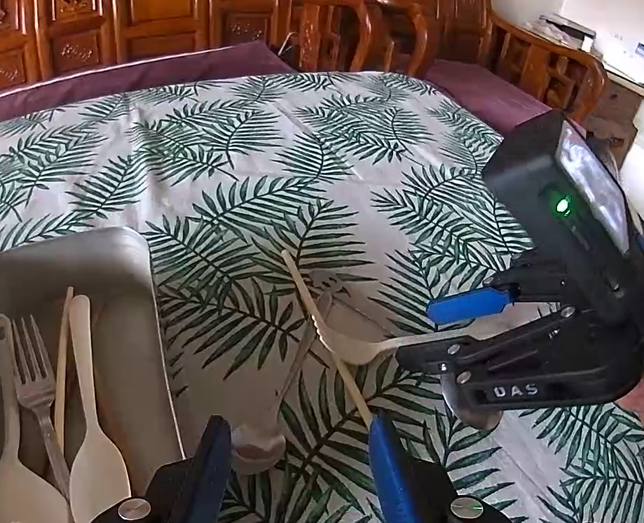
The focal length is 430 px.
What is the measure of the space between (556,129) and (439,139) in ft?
1.269

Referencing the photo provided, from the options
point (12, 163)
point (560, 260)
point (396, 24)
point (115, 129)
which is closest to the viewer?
point (560, 260)

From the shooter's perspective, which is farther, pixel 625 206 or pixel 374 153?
pixel 374 153

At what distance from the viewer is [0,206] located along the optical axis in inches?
12.85

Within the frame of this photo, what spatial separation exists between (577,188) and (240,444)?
19.3 centimetres

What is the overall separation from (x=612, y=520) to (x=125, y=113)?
2.041 ft

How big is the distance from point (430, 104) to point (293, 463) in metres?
0.579

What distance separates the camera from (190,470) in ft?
0.293

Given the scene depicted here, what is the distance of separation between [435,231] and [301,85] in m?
0.352

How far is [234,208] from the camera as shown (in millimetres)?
353

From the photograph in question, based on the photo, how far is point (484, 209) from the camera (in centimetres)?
41.1

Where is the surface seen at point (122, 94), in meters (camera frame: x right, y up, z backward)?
(-0.275, 0.246, -0.532)

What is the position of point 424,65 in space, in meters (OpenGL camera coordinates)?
(0.207, 0.401, -0.793)

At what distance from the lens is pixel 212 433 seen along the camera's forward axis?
107 mm

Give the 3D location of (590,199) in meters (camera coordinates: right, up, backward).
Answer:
(0.092, 0.024, -0.127)

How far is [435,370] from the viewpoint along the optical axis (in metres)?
0.226

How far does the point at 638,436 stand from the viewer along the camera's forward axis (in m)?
0.235

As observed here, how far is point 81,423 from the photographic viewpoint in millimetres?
193

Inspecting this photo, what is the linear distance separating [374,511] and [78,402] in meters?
0.170

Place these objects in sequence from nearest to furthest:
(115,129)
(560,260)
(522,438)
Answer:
(560,260) → (522,438) → (115,129)

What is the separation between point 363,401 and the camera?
230mm

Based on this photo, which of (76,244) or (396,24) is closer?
(76,244)

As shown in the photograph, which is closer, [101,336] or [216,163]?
[101,336]
